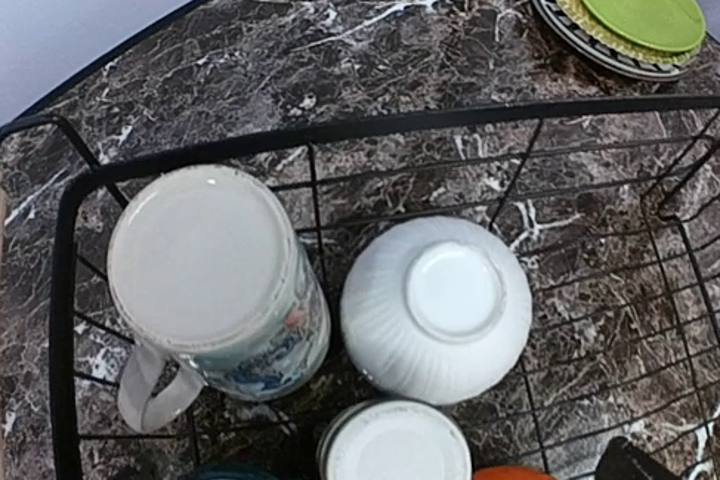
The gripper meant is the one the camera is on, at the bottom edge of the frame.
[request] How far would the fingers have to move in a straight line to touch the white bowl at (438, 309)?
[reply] 0.163 m
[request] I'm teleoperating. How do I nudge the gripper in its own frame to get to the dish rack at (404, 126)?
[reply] Right by 0.009 m, up by 0.029 m, forward by 0.162 m
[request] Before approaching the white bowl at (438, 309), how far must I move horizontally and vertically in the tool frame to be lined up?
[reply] Right by 0.028 m, down by 0.061 m
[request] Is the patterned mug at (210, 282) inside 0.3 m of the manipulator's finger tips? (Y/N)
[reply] Y
